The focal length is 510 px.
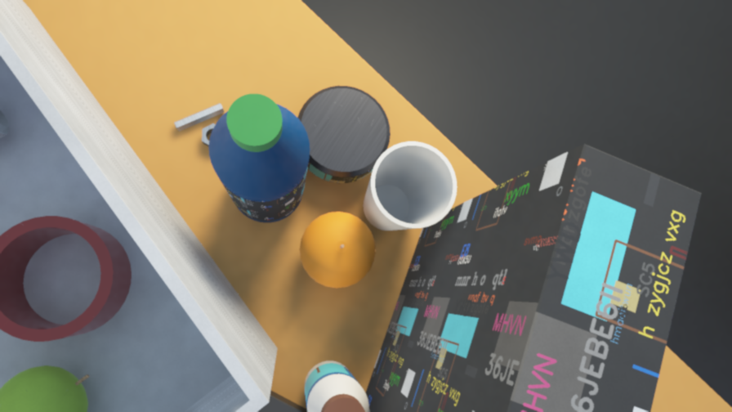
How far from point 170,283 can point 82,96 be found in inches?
8.74

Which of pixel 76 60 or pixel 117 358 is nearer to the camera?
pixel 117 358

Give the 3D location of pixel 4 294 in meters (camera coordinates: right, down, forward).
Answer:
(-0.277, 0.068, 0.394)

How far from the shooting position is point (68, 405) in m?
0.373

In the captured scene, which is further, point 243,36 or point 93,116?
point 243,36

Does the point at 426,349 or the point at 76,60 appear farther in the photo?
the point at 76,60

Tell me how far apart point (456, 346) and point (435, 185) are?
16.5cm

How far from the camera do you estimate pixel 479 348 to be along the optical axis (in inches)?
9.88

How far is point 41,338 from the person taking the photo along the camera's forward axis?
37.8 cm

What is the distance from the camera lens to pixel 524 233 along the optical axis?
252 millimetres

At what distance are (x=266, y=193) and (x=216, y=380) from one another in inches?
7.79

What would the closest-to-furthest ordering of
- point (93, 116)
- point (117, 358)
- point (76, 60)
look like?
1. point (93, 116)
2. point (117, 358)
3. point (76, 60)

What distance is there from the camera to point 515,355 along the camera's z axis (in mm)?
214

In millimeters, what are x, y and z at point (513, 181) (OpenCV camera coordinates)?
(85, -14, 295)

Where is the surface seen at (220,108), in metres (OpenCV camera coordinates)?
(-0.132, -0.089, 0.468)

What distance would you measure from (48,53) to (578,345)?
386mm

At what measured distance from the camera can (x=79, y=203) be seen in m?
0.442

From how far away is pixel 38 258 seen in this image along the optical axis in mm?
430

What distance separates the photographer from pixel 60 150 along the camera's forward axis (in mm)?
447

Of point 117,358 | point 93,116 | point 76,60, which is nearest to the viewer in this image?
point 93,116

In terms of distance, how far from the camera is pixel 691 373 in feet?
1.659

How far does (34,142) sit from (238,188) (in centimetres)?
23.9

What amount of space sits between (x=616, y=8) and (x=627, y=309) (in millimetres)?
1337
